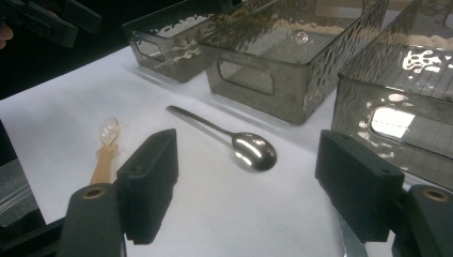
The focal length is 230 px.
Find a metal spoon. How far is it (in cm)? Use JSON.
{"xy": [235, 140], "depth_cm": 24.8}
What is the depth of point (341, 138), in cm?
9.0
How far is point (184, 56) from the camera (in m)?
0.36
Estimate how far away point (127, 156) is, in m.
0.27
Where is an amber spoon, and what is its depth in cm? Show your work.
Pixel: (106, 147)
Endpoints: (98, 149), (115, 153)
Apparent size = sqrt((115 - 98)^2 + (153 - 149)^2) = 17 px
True size ≈ 2.1 cm
Distance = focal length * true size / apparent size = 230 * 2.1 / 17 = 28.4 cm
